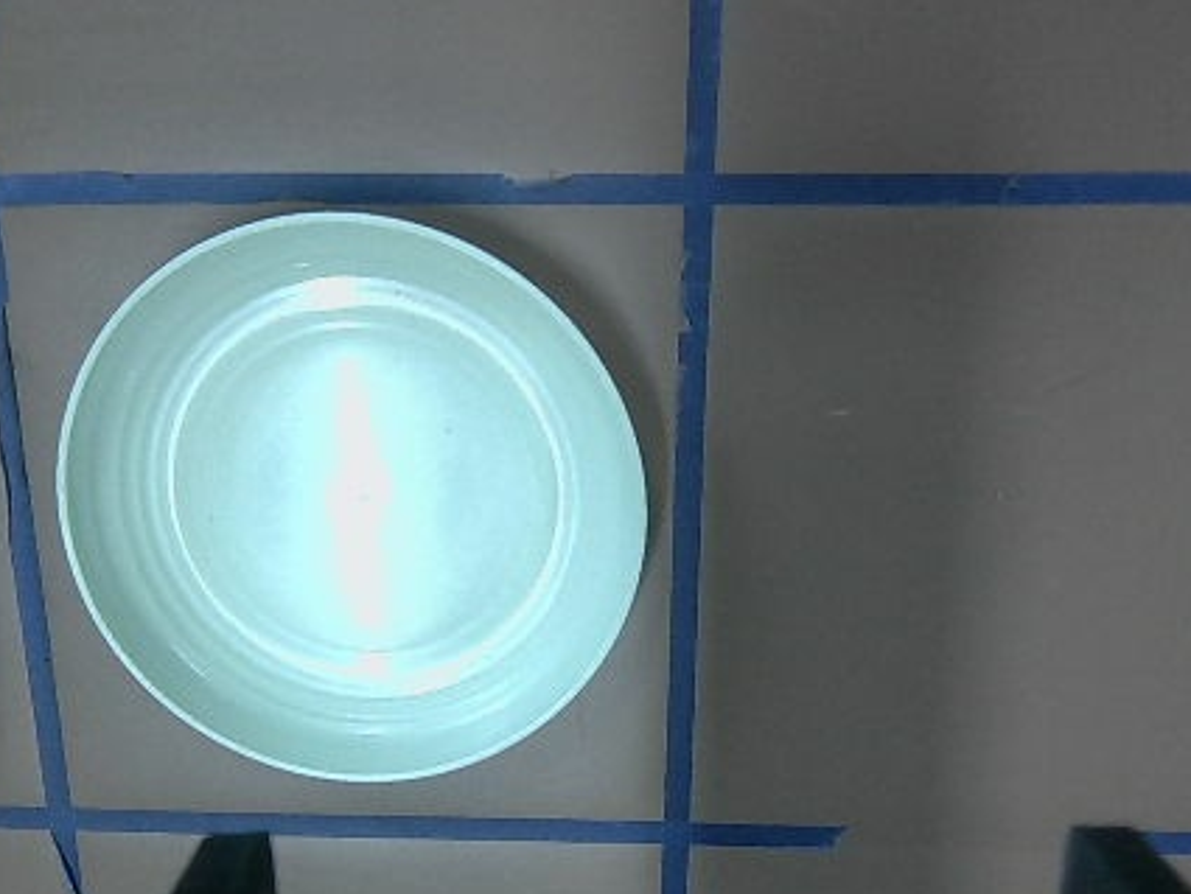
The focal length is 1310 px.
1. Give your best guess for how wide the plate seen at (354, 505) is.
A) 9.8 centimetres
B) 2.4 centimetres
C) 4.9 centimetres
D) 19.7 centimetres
D
